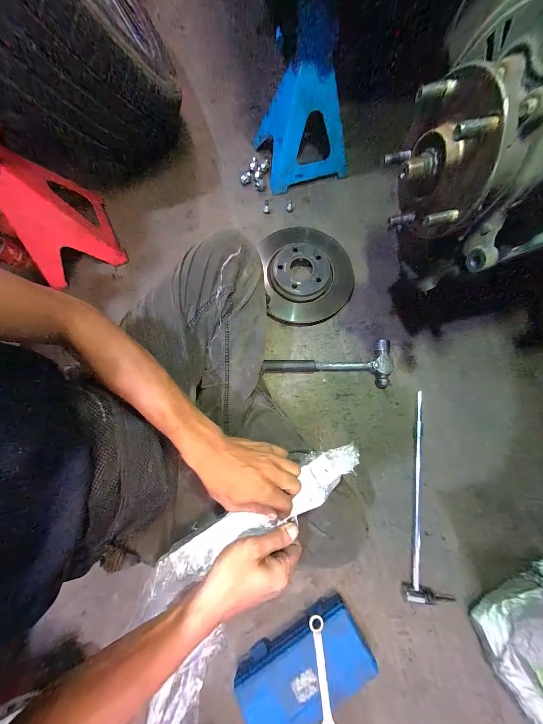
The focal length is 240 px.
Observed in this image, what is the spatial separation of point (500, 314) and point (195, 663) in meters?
1.003

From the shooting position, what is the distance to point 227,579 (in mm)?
267

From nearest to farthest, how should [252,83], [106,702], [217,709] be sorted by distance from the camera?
1. [106,702]
2. [217,709]
3. [252,83]

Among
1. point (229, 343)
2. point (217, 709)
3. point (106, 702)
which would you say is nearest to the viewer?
point (106, 702)

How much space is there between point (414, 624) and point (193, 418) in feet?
2.243

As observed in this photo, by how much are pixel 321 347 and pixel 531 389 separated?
48.8 cm

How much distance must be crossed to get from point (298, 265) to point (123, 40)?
1.725 ft

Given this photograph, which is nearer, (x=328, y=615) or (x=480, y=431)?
(x=328, y=615)

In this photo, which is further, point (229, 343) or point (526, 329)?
point (526, 329)

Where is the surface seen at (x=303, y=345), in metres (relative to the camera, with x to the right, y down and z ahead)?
(0.087, -0.046, 0.642)

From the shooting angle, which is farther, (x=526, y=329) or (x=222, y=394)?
(x=526, y=329)

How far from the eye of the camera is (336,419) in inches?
23.99

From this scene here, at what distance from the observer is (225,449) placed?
0.989 ft

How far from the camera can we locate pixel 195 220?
73.3 cm

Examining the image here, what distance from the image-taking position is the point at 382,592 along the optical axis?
528mm

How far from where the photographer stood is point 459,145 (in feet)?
0.723

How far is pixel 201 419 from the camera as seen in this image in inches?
12.28

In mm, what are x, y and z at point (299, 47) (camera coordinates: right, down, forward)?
(61, -692, 527)

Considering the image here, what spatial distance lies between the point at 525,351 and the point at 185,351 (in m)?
0.767

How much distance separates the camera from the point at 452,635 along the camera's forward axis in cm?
51.5

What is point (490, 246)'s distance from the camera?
11.12 inches

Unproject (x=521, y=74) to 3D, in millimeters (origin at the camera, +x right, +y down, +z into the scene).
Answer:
(218, -251, 209)

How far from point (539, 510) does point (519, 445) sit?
5.72 inches
